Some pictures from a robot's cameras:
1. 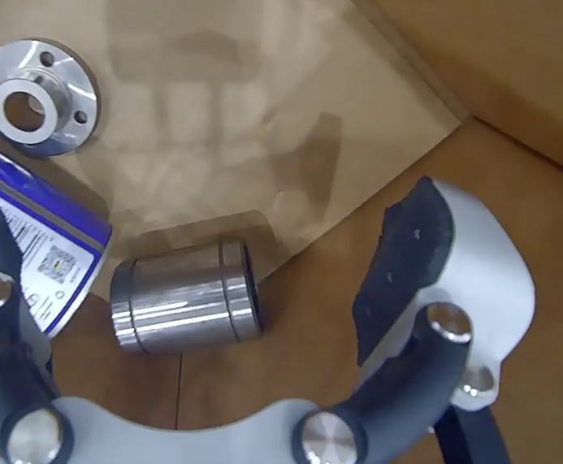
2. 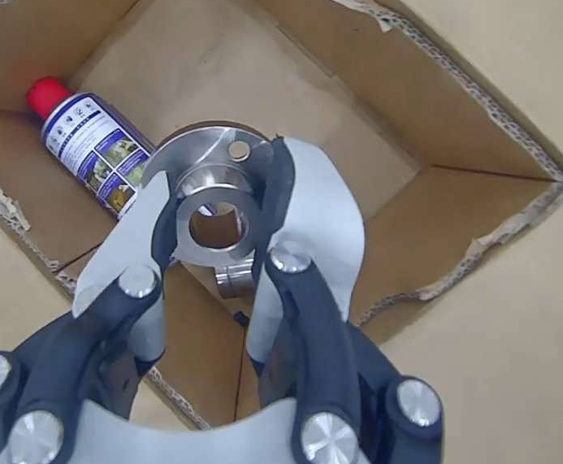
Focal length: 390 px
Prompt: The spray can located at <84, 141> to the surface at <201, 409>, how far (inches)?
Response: 8.3in

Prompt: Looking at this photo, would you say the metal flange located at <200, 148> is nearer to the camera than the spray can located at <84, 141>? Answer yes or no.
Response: yes

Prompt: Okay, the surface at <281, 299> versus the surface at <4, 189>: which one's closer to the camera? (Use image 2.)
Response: the surface at <281, 299>

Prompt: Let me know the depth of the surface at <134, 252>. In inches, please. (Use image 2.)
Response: 3.6in

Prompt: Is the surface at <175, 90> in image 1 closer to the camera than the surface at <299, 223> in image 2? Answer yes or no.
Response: no

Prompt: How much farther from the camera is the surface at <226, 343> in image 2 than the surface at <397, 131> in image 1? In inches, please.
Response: 4.5in

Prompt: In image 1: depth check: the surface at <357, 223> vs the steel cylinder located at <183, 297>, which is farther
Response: the surface at <357, 223>

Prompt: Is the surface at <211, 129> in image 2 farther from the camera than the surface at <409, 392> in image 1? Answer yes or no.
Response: yes

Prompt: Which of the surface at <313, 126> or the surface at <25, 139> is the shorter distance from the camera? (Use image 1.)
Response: the surface at <25, 139>

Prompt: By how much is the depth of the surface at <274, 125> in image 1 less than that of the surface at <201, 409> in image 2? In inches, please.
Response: 1.9in

